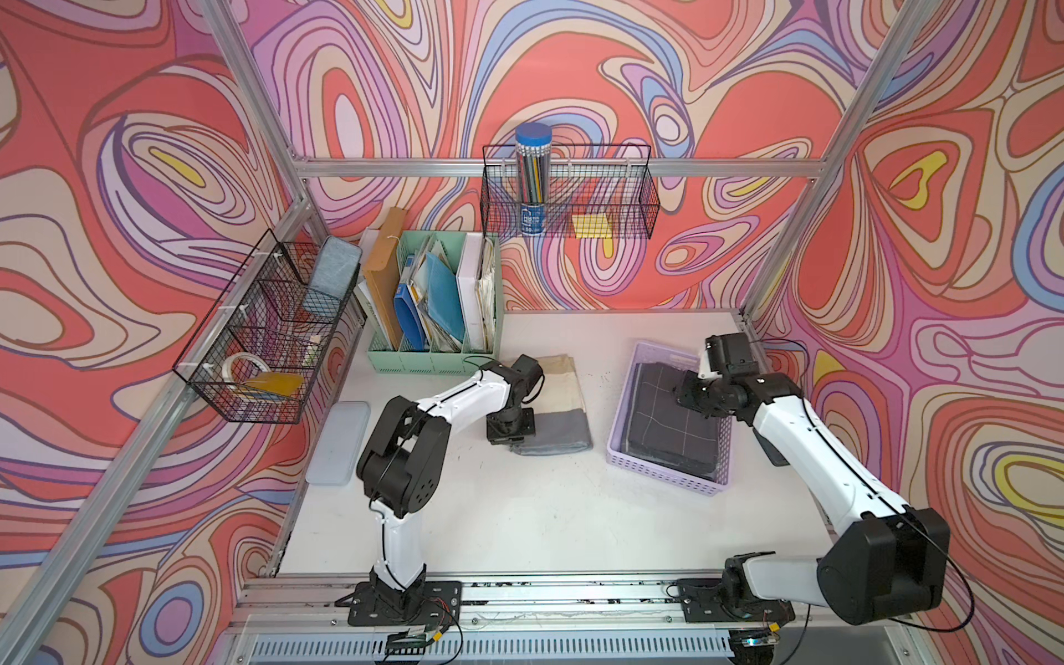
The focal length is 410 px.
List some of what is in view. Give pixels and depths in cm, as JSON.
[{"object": "white binder in organizer", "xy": [471, 258], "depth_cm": 97.6}, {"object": "brown envelope folder", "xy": [382, 270], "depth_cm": 83.8}, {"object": "yellow sticky notes", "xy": [599, 224], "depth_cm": 93.0}, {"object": "blue folder in organizer", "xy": [410, 317], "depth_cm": 99.7}]
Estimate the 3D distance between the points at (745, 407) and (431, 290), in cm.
67.6
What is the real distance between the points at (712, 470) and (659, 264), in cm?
57.2
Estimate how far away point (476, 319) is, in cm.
99.7
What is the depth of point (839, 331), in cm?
89.0
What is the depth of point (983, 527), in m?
0.61
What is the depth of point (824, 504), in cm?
47.5
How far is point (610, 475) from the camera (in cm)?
91.0
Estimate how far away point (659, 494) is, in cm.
89.7
